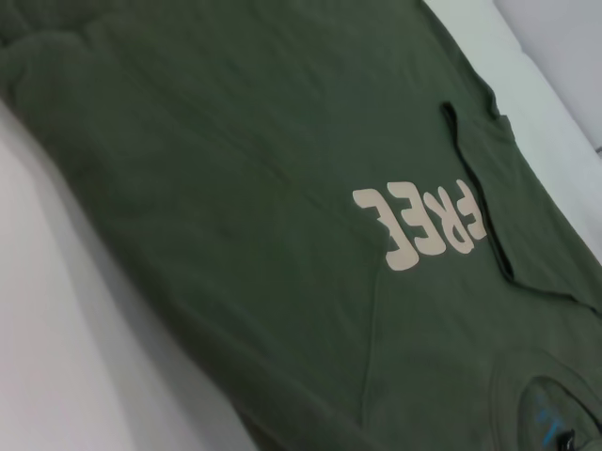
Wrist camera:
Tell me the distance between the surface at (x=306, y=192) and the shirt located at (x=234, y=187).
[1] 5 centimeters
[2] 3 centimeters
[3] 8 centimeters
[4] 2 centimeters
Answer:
1
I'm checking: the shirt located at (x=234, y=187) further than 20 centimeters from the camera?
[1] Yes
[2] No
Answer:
1
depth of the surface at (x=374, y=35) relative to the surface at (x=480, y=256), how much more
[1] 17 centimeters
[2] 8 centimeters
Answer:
2
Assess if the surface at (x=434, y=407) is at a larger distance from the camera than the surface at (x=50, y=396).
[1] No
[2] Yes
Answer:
2
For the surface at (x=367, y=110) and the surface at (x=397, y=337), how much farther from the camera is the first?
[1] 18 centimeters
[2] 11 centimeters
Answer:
2
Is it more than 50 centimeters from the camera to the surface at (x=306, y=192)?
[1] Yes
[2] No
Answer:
2
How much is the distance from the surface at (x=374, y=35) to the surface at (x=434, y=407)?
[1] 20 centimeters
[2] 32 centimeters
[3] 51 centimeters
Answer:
2
